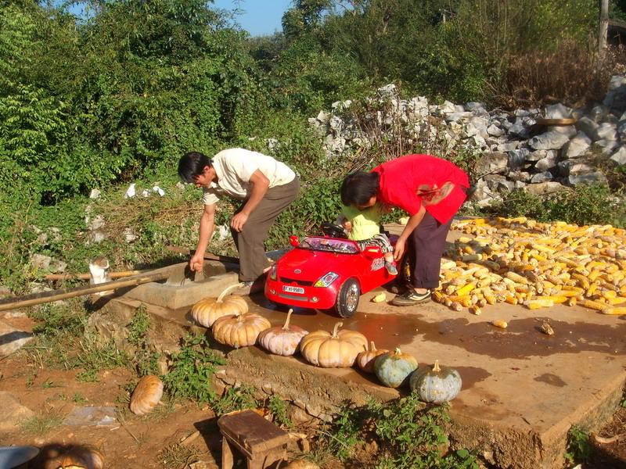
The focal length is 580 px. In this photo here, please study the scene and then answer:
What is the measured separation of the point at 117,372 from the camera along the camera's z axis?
231 inches

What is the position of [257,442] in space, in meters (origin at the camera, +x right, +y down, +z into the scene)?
(-0.36, 1.35, 3.75)

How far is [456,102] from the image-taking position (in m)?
15.3

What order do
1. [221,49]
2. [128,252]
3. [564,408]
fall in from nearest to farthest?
1. [564,408]
2. [128,252]
3. [221,49]

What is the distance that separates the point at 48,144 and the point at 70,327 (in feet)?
18.1

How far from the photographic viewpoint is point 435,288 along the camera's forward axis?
18.8ft

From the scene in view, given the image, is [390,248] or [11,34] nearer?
[390,248]

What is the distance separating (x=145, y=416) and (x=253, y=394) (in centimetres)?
98

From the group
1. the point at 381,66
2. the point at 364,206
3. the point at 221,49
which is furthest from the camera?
the point at 381,66

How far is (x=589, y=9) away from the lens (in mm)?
18047

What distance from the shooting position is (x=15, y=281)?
827 cm

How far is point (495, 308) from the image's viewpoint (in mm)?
5539

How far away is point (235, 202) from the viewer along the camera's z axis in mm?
9750

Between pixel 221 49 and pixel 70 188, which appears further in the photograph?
pixel 221 49

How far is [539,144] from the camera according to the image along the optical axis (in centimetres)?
1172

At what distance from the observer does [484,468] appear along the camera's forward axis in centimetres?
352

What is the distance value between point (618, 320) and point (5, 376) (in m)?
6.01

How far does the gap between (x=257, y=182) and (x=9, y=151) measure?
6.84 metres

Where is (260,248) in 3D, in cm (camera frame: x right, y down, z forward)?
(-55, 15, 615)

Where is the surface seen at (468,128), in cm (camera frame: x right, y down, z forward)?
(342, -233, 1270)

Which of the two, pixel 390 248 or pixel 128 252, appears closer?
pixel 390 248

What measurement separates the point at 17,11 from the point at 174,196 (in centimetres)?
675

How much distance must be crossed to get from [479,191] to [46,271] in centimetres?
776
